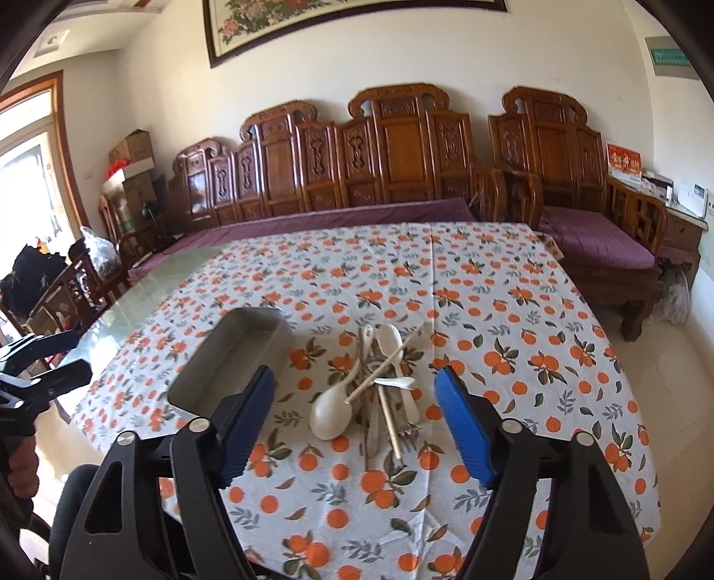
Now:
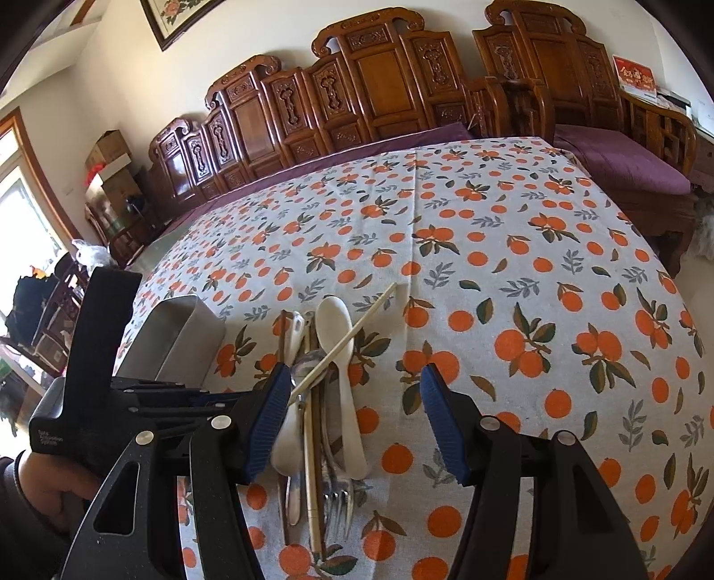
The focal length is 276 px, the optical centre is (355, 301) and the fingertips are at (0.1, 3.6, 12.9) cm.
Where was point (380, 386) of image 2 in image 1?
[420, 376]
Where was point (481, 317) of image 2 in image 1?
[476, 344]
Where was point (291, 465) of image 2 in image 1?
[369, 420]
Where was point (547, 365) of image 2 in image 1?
[513, 369]
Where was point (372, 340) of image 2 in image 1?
[412, 352]
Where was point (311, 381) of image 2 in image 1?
[379, 373]
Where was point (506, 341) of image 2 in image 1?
[490, 356]
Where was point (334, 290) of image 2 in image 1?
[383, 321]
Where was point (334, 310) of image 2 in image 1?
[389, 333]
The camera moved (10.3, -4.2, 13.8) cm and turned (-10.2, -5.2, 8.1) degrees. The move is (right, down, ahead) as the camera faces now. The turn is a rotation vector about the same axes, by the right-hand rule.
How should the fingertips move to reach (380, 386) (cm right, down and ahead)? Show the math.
Same point in image 1: (420, 376)
Lens distortion: too large to triangulate
Estimated depth ≈ 19.5 cm
Right of the camera ≈ 1.8 cm
Down from the camera ≈ 6.3 cm
Offset = (right, down, depth) − fingertips = (1.8, 6.3, 19.5) − (0.1, 3.6, 12.9) = (1.7, 2.7, 6.6) cm
Between the fingers? no
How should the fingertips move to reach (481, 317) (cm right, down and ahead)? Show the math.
Same point in image 1: (476, 344)
Lens distortion: small
Without the rotation = (476, 344) rotated by (10.2, 5.2, -8.1) degrees = (508, 276)
Shift in y = 276 − 317 = -41 px
Pixels from centre = 276 − 301 = -25 px
Depth = (focal length × move down − pixels from centre × move ahead) / shift = (276 × (-4.2) − (-25) × 13.8) / (-41) = (-1159.2 − (-345)) / (-41) = -814.2 / (-41) = 19.9 cm
Right of the camera ≈ 9.9 cm
Down from the camera ≈ 1.3 cm
Offset = (right, down, depth) − fingertips = (9.9, 1.3, 19.9) − (0.1, 3.6, 12.9) = (9.8, -2.3, 7.0) cm
Between the fingers? no
